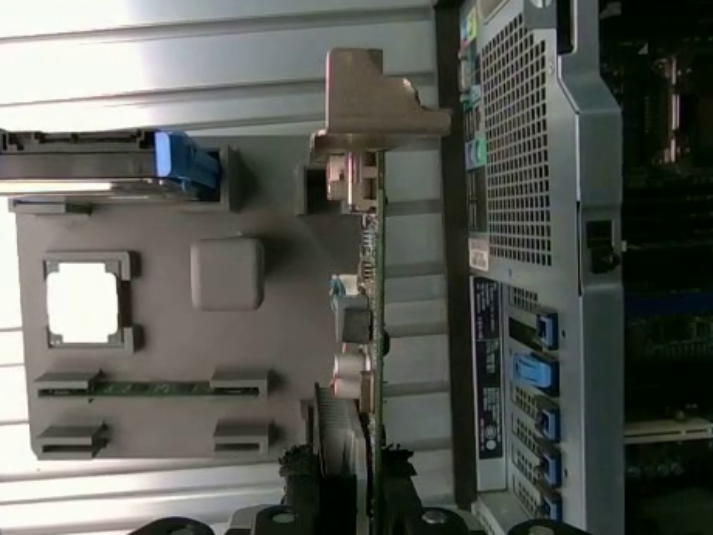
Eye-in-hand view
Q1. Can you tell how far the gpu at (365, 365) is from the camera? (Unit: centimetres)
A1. 15.1cm

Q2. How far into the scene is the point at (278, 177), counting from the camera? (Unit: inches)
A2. 15.0in

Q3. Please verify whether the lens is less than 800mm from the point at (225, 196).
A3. yes

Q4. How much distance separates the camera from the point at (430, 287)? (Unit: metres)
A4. 0.398m

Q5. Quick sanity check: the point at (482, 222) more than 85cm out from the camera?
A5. no

